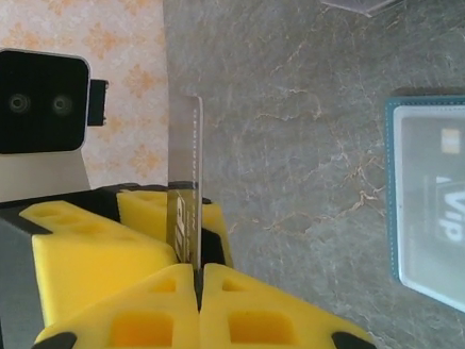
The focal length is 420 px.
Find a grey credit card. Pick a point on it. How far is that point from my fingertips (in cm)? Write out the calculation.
Where the fingertips would meet: pixel (203, 284), depth ≈ 9.3 cm
Grey credit card: pixel (459, 161), depth ≈ 18.4 cm
Ahead = object depth − fingertip depth = 18.4 − 9.3 = 9.1 cm
Right of the fingertips ≈ 11.4 cm
Down from the fingertips ≈ -2.1 cm
Distance = √(ahead² + right² + down²) = √(9.1² + 11.4² + (-2.1)²) = 14.7 cm
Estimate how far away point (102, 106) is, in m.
0.20
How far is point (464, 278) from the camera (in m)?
0.19
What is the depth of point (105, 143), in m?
0.70
